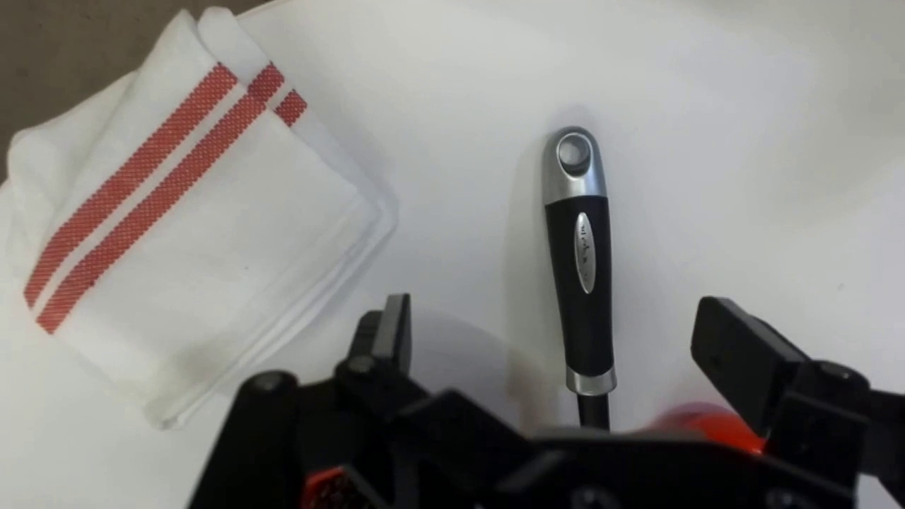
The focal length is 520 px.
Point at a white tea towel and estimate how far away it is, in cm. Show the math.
Position in the image: (208, 221)
Edges: (81, 354), (284, 118)
Size in pixels = √((284 − 81)² + (354 − 118)²) = 311 px
Physical size ≈ 14.1 cm
Distance = focal length × physical size / size in pixels = 520 × 14.1 / 311 = 23.6 cm
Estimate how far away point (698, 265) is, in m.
0.270
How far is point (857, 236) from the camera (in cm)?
26.1
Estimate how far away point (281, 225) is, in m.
0.238
